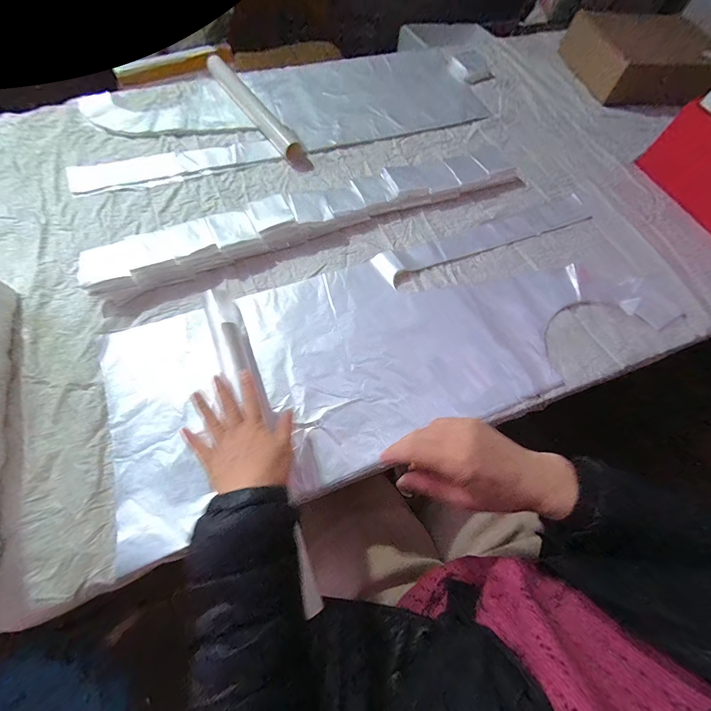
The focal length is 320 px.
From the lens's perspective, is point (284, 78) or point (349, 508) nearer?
point (349, 508)

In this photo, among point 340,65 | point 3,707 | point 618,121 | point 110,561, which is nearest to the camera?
point 110,561

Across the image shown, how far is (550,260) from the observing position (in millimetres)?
554

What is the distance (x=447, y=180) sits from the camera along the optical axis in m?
0.597

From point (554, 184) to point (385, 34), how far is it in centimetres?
135.4

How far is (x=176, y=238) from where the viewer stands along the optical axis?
0.493 m

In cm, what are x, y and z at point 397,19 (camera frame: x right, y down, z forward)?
(18.1, -146.2, 139.0)

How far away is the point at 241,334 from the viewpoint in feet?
1.499

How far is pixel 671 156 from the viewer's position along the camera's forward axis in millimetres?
711

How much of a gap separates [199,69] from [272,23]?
884 mm

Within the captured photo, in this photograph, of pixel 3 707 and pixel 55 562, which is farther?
pixel 3 707

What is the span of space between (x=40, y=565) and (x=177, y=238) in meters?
0.439

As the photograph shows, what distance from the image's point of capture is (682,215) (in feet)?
1.925

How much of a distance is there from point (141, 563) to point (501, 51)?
1223 millimetres

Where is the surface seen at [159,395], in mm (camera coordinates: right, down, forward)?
(-261, 54, 426)

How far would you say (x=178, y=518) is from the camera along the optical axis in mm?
376

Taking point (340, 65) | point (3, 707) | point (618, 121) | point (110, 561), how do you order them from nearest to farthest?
point (110, 561) < point (3, 707) < point (618, 121) < point (340, 65)

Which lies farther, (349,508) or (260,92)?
(260,92)

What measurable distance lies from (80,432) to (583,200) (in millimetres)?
895

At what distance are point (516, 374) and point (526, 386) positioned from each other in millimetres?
21

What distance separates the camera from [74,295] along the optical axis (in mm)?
477

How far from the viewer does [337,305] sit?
1.649 ft

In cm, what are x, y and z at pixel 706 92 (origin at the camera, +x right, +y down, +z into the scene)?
(65.0, -48.7, 59.2)
